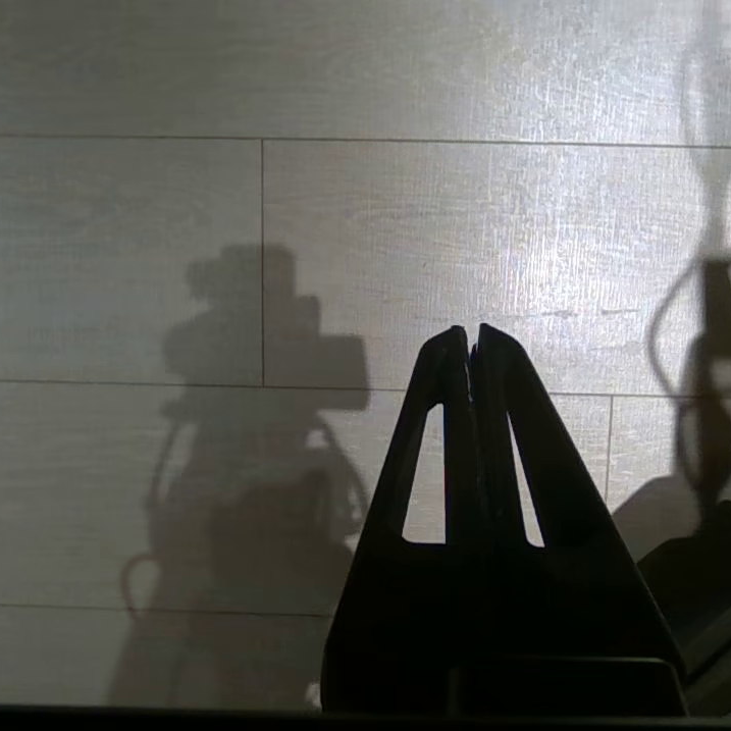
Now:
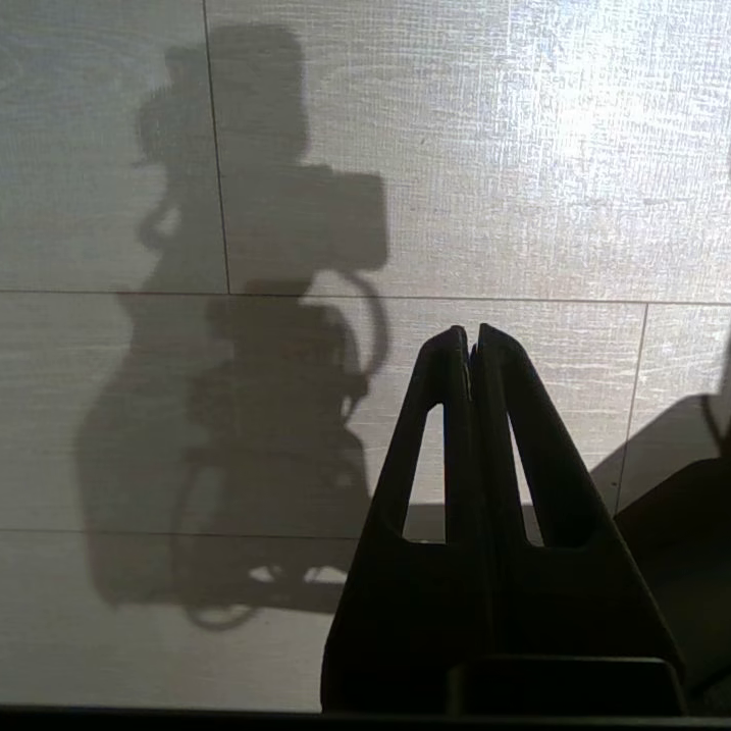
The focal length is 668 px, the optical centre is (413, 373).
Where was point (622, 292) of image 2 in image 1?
[590, 386]
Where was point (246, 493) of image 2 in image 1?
[264, 569]
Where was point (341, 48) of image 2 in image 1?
[363, 197]
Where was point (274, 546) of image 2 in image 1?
[288, 624]
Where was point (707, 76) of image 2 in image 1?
[642, 218]
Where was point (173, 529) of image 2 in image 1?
[195, 605]
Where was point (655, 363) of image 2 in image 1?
[623, 448]
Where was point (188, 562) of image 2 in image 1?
[204, 640]
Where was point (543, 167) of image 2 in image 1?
[520, 285]
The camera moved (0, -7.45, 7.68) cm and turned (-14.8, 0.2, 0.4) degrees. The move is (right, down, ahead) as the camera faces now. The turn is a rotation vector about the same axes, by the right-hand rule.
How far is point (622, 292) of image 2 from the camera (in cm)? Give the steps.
Match in image 1: (590, 386)
Lens distortion: small
With the camera's turn undone = (590, 386) rotated by (14.8, -0.2, -0.4) degrees = (592, 209)
Shift in y = 209 - 292 = -83 px
Pixels from centre = 209 - 373 = -164 px
Depth = (focal length * move down - pixels from centre * move ahead) / shift = (668 * (-7.45) - (-164) * 7.68) / (-83) = (-4976.6 - (-1259.52)) / (-83) = -3717.08 / (-83) = 44.8 cm
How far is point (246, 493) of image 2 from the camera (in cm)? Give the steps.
Match in image 1: (264, 569)
Lens distortion: small
With the camera's turn undone = (264, 569) rotated by (14.8, -0.2, -0.4) degrees = (268, 392)
Shift in y = 392 - 493 = -101 px
Pixels from centre = 392 - 373 = 19 px
Depth = (focal length * move down - pixels from centre * move ahead) / shift = (668 * (-7.45) - 19 * 7.68) / (-101) = (-4976.6 - 145.92) / (-101) = -5122.52 / (-101) = 50.7 cm
